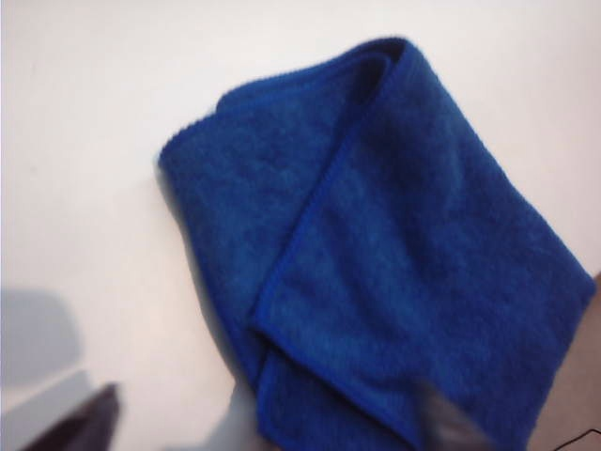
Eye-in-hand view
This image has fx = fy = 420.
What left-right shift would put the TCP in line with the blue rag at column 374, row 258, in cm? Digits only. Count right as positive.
3.6
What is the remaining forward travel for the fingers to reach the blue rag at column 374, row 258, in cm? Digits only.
8.3
